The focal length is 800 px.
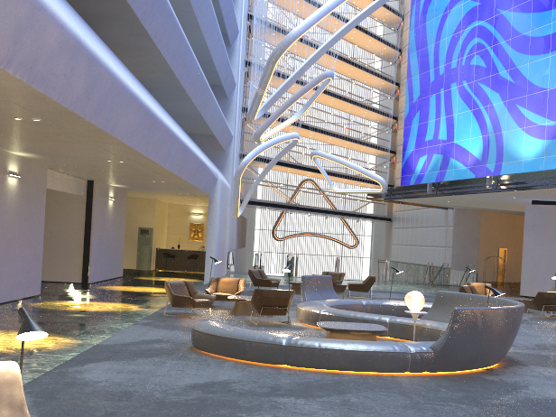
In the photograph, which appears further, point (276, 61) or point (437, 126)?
point (437, 126)

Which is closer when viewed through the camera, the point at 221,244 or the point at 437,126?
the point at 221,244

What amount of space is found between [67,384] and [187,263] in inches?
1184

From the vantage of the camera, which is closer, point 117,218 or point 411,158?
point 117,218

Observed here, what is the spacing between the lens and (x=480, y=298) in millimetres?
14537

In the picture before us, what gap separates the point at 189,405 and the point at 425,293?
24029 millimetres

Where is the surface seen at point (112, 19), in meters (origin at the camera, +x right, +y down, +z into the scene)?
(-3.85, -4.41, 19.17)

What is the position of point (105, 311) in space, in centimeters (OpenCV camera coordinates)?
(-382, 230, 1792)

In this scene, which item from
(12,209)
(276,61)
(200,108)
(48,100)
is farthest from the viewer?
(200,108)

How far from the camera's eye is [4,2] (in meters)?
8.06

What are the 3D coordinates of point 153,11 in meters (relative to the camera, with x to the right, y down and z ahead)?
(-2.53, -4.04, 16.79)

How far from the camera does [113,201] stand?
97.8 ft

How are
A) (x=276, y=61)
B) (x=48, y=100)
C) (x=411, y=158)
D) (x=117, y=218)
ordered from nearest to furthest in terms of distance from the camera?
(x=48, y=100), (x=276, y=61), (x=117, y=218), (x=411, y=158)

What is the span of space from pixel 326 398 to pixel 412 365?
230cm

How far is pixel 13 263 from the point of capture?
62.9 feet

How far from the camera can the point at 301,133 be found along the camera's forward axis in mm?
52312

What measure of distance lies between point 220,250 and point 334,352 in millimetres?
24407

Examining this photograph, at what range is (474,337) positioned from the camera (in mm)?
11296

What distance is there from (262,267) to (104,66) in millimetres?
28439

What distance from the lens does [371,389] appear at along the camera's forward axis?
32.2 feet

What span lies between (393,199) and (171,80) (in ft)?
58.3

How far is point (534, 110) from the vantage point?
30760mm

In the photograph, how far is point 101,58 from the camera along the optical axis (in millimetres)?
11783
